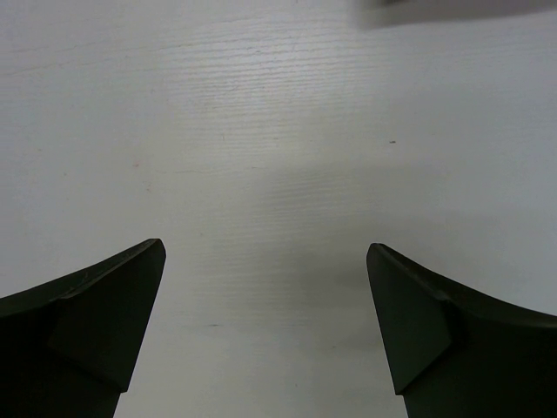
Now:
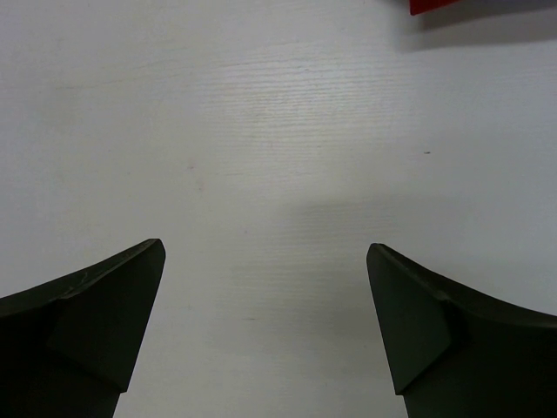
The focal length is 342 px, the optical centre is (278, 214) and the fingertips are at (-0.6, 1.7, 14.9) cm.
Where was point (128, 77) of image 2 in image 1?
[53, 63]
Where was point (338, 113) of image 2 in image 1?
[296, 100]
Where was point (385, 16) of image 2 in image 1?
out of view
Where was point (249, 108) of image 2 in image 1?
[196, 97]
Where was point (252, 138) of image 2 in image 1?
[202, 131]
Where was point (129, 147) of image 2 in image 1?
[62, 144]
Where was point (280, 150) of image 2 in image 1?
[234, 143]
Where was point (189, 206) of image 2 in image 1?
[137, 208]
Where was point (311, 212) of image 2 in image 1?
[274, 208]
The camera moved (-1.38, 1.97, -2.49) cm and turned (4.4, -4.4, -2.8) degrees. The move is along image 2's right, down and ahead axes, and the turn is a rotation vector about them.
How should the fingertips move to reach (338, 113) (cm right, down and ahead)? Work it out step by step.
In image 1: (296, 100)
Lens distortion: small
With the camera's turn undone = (296, 100) rotated by (-4.4, 4.4, 2.8) degrees = (327, 129)
Parallax in y = 129 - 113 = 16 px
Pixels from centre = 129 - 214 = -85 px
Depth = (focal length · move down - pixels from centre · move ahead) / parallax = (342 · 1.97 - (-85) · (-2.49)) / 16 = (673.74 - 211.65) / 16 = 462.09 / 16 = 28.9 cm
Right of the camera = (x - centre x) · depth / focal length = (338 - 278) · 28.9 / 342 = 5.1 cm
Down from the camera = (y - centre y) · depth / focal length = (113 - 214) · 28.9 / 342 = -8.5 cm
Offset = (right, down, depth) - fingertips = (5.1, -8.5, 28.9) - (-0.6, 1.7, 14.9) = (5.7, -10.2, 14.0) cm
Between the fingers? no
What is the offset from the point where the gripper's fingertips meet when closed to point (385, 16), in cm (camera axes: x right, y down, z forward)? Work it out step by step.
In image 1: out of view, so can't triangulate
Estimated depth ≈ 27.2 cm
Right of the camera ≈ 8.6 cm
Down from the camera ≈ -16.0 cm
Offset = (right, down, depth) - fingertips = (8.6, -16.0, 27.2) - (-0.6, 1.7, 14.9) = (9.2, -17.7, 12.3) cm
Between the fingers? no
